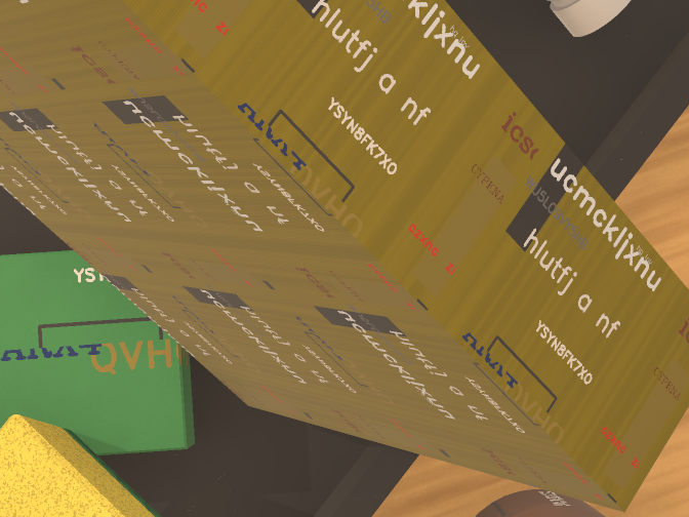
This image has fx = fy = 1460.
**Question:** Estimate depth: the spot at pixel (293, 93). [cm] Answer in a sentence.
**Answer:** The z-distance from the camera to the spot at pixel (293, 93) is 30.6 cm.

**Question:** Who's closer to the camera, the spot at pixel (254, 367) or the spot at pixel (125, 83)? Answer in a sentence.
**Answer:** Between the spot at pixel (254, 367) and the spot at pixel (125, 83), the one closer to the camera is the spot at pixel (125, 83).

**Question:** What's the depth of the box seen at (70, 356) in this frame in cm? Answer in a sentence.
**Answer:** Along the camera's viewing axis, the box seen at (70, 356) is 51.7 cm out.

**Question:** Now find how far the box seen at (70, 356) is from the spot at pixel (125, 83). [cm] Answer in a sentence.
**Answer:** A string stretched from the spot at pixel (125, 83) to the box seen at (70, 356) would measure 21.3 cm.

**Question:** How far from the camera would you say the spot at pixel (66, 317) is in cm? Answer in a sentence.
**Answer:** Looking through the camera, the spot at pixel (66, 317) is about 51.7 cm away.

